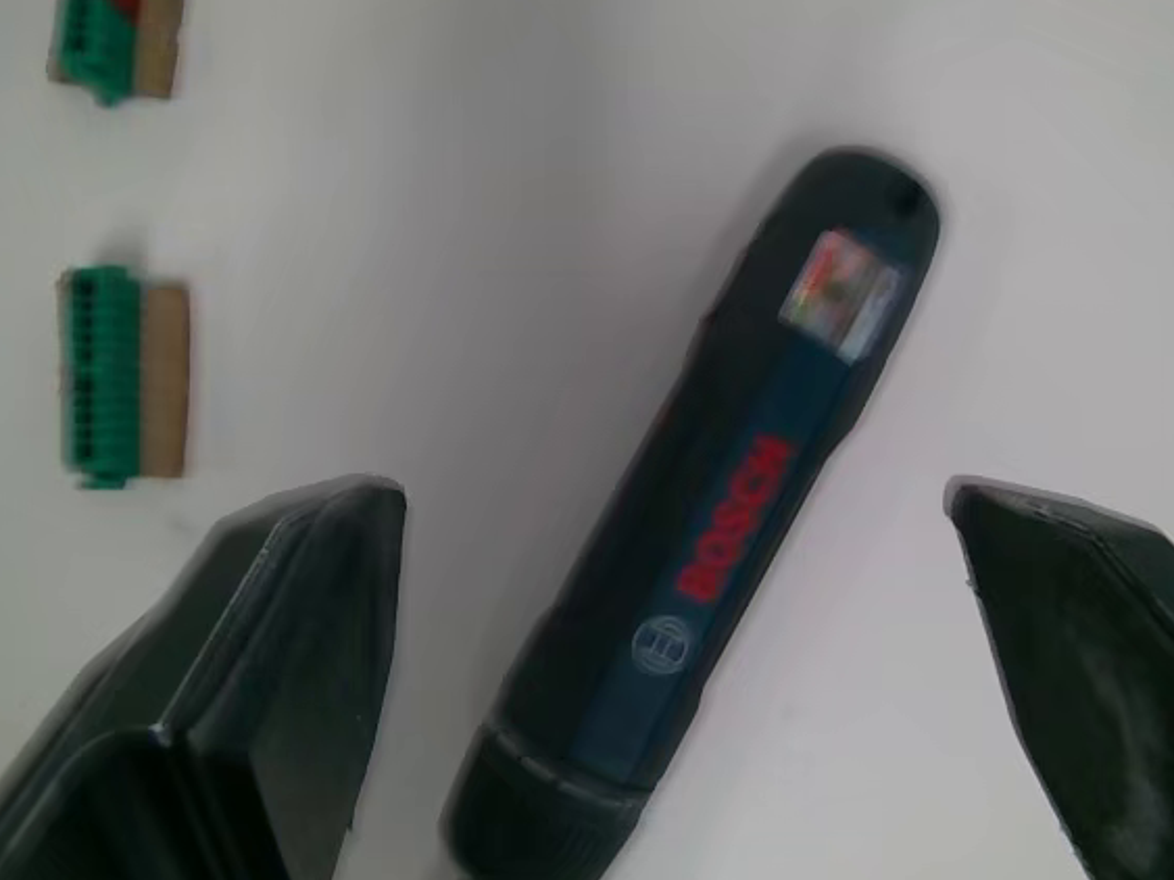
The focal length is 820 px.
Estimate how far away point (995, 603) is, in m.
0.09
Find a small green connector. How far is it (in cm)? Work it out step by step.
Pixel: (103, 299)
Endpoints: (101, 267), (101, 489)
Apparent size = 489 - 267 = 222 px
True size ≈ 4.8 cm
Distance = focal length * true size / apparent size = 820 * 4.8 / 222 = 17.7 cm
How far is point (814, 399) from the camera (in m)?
0.16
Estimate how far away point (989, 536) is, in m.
0.09
